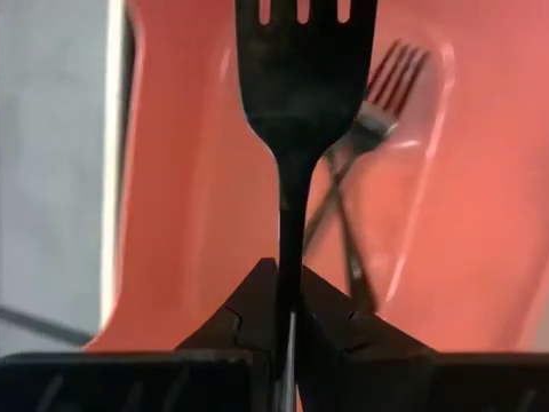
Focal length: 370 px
In the real scene, point (496, 228) and point (336, 388) are separated by 21.7 cm, point to point.
distance from point (507, 308) to point (201, 45) is roughly 25.2 cm
Seen from the camera, point (201, 45) lies at a depth of 21.8 cm.
The depth of point (378, 141) is 23.6 cm.
In this image, the depth of point (211, 348) is roughly 5.7 cm.
Measured from the camera, the farther of point (336, 388) and point (507, 308) is point (507, 308).
Point (496, 228) lies at roughly 23.7 cm from the camera.
